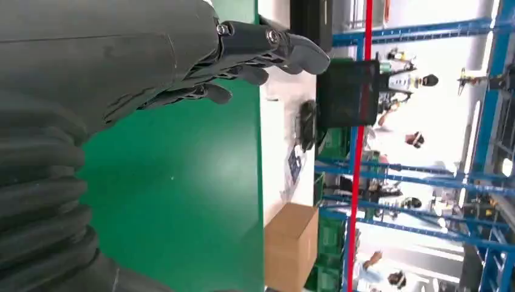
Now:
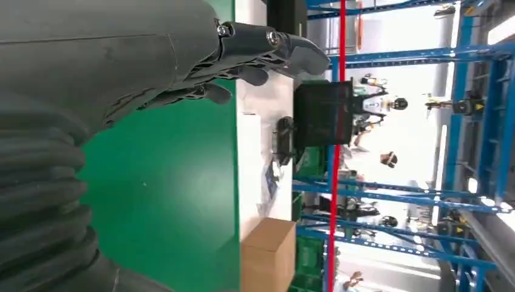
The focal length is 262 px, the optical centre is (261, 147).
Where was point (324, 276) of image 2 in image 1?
[344, 256]
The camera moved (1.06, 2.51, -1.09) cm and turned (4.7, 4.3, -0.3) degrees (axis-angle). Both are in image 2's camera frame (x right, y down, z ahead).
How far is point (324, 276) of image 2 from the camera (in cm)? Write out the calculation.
In image 1: (344, 256)
Lens distortion: small
With the camera's turn undone = (344, 256) rotated by (-4.7, -4.3, 0.3) degrees = (325, 280)
Disparity in y = 280 - 276 = 4 px, too small to triangulate
Depth ≈ 244.1 cm
